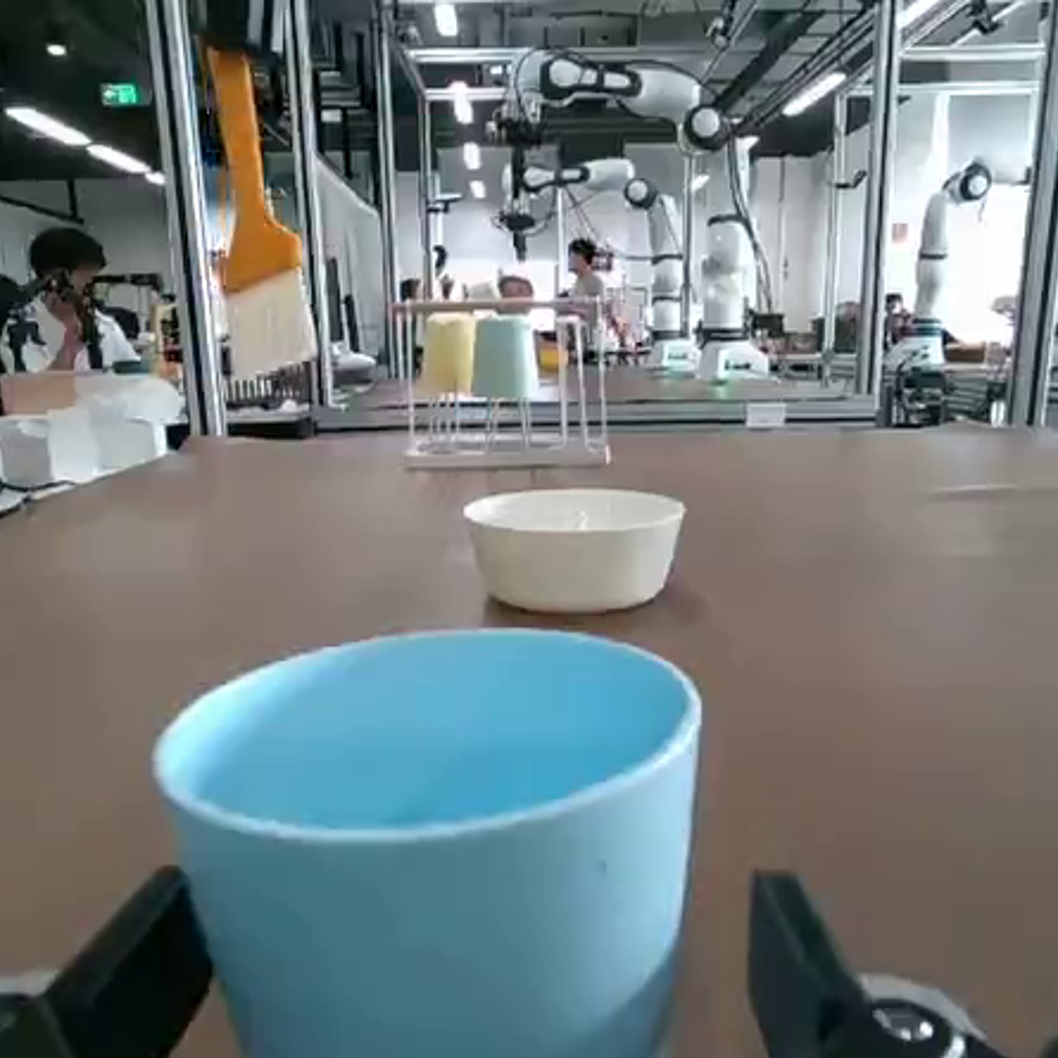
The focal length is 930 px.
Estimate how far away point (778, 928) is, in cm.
12.0
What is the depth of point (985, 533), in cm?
62.7
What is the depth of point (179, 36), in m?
1.167
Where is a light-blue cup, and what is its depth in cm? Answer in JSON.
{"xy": [417, 937], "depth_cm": 10.1}
